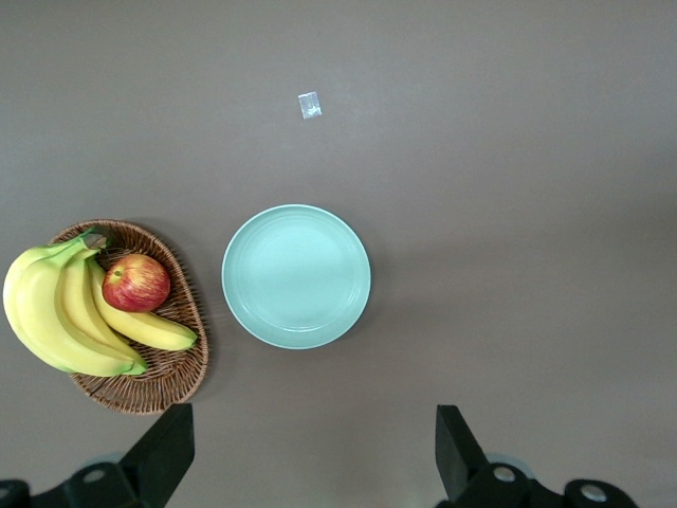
From the surface at (110,103) to the surface at (11,278) it is 246 mm.
The distance between the lens and the surface at (421,274) is 567 mm.
The surface at (371,285) and the surface at (421,274) sit about 70 mm from each other.
Between the surface at (11,278) and the surface at (621,242), the object deeper in the scene is the surface at (621,242).
The camera is separated from the surface at (110,103) by 527 mm.
